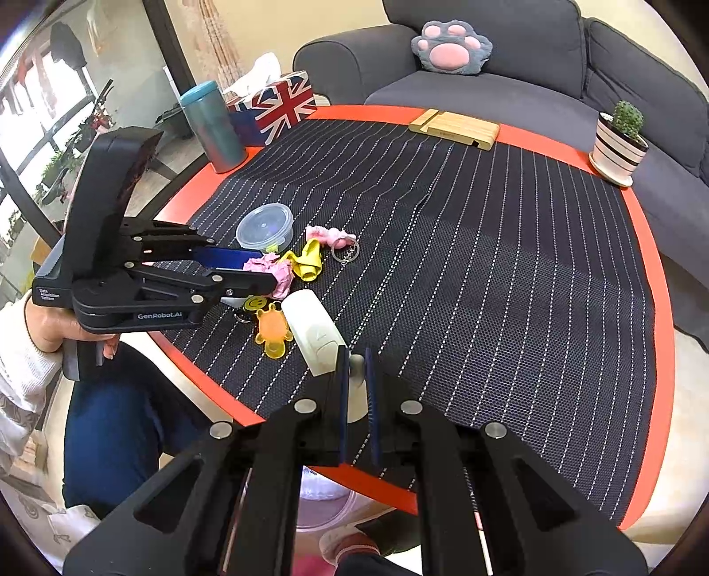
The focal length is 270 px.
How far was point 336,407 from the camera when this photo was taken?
79 millimetres

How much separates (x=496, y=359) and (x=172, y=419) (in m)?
0.417

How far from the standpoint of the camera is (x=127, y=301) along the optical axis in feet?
0.357

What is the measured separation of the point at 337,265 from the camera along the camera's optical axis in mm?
242

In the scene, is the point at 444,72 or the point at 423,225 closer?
the point at 423,225

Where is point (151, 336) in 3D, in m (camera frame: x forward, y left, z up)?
(0.234, 0.221, -0.054)

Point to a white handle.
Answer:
(355,390)

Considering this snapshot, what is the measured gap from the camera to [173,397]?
329 mm

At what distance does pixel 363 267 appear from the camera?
0.236 meters

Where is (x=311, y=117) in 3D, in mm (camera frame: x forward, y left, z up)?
(462, 86, 336)

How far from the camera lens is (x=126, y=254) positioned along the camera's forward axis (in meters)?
0.135

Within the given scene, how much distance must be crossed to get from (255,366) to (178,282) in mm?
93

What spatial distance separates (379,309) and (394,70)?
0.835 metres

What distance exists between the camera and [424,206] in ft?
0.859

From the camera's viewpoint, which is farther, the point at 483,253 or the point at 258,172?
the point at 258,172

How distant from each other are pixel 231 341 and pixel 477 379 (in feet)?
0.649

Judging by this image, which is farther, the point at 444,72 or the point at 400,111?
the point at 444,72

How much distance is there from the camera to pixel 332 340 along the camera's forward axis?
0.132m
